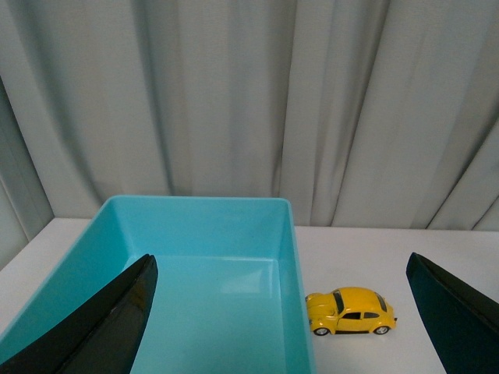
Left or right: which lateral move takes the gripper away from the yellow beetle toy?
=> left
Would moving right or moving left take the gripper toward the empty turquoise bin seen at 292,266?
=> right
